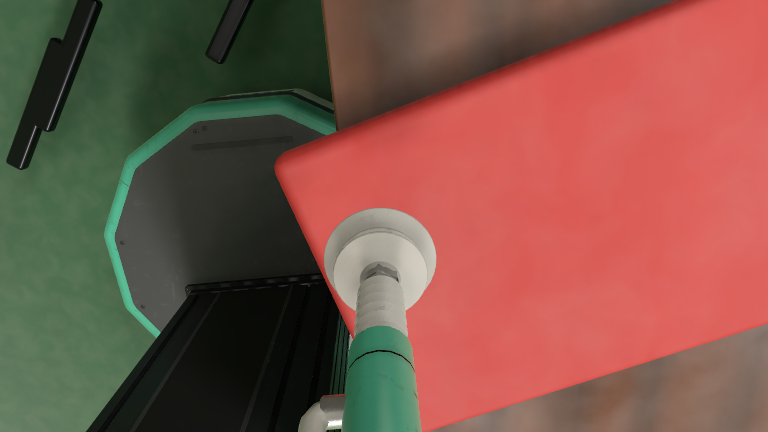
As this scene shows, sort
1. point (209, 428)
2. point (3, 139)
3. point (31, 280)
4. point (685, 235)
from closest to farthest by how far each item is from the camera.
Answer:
point (685, 235)
point (209, 428)
point (3, 139)
point (31, 280)

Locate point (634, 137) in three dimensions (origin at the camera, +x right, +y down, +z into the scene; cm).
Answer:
(12.2, -3.8, 23.1)

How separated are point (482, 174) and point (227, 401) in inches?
18.33

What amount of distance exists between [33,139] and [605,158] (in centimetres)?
103.4

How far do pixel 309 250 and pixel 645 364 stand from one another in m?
0.610

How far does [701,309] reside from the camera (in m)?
0.264

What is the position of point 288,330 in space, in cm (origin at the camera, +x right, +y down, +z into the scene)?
(-14.0, 16.8, 69.6)

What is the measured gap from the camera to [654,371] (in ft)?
0.995

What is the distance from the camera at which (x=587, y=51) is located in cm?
21.8

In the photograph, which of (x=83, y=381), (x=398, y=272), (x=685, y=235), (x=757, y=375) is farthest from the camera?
(x=83, y=381)

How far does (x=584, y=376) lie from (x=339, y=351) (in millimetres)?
464

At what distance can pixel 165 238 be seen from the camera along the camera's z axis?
0.819 meters

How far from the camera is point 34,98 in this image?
0.878m

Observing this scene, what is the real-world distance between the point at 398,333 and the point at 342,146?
0.123 m

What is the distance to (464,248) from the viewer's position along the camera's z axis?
9.78 inches

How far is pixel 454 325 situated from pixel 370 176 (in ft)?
0.318

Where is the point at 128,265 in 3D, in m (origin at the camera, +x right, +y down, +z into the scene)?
(-0.449, 0.087, 0.834)

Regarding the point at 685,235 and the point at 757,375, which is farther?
the point at 757,375

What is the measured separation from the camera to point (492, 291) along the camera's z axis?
25.7cm

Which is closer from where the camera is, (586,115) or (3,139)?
(586,115)

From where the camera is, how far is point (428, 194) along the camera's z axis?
238 millimetres

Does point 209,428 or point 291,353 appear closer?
point 209,428

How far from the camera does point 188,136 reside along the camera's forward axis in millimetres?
764
